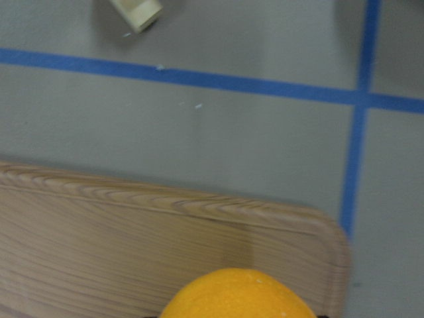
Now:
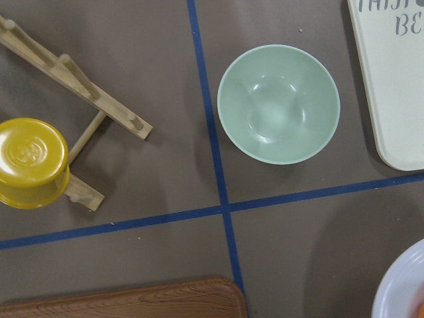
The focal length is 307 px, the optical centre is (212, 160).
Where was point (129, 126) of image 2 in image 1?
out of view
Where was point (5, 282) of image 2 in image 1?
out of view
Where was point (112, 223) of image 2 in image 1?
[160, 67]
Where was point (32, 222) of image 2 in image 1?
[22, 25]
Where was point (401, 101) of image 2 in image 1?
out of view
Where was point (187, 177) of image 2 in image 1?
[310, 24]
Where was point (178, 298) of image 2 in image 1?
[244, 224]
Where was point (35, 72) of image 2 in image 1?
out of view
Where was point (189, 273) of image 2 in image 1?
[268, 191]
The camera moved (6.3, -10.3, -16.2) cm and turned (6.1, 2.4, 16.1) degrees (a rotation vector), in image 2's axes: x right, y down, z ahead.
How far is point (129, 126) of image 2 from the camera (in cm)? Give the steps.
Same point in image 1: out of view, so can't triangulate
Estimated depth ≈ 36.1 cm
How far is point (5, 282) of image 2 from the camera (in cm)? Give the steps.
Same point in image 1: out of view, so can't triangulate
Estimated depth ≈ 35.8 cm
